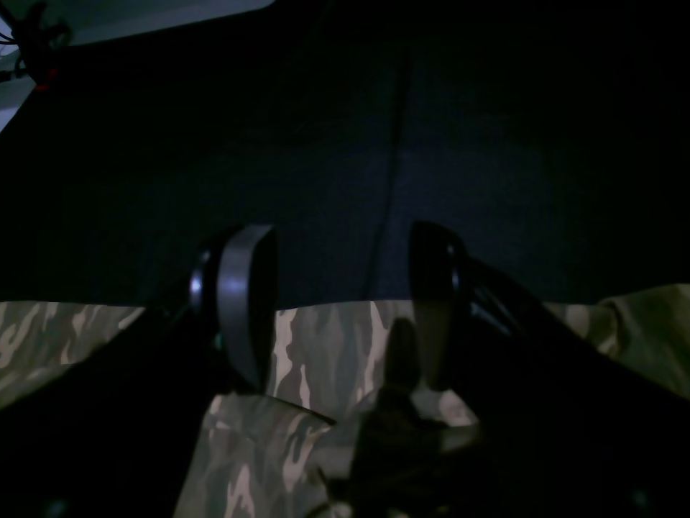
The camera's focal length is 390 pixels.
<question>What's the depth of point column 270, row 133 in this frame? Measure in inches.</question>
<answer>16.8 in</answer>
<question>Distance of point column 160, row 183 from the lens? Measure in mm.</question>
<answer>435 mm</answer>
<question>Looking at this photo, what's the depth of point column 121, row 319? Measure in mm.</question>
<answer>348 mm</answer>
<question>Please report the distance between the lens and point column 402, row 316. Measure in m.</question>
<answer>0.267 m</answer>
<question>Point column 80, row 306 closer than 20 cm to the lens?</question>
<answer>Nope</answer>
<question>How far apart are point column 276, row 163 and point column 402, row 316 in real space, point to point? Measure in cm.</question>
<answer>22.0 cm</answer>
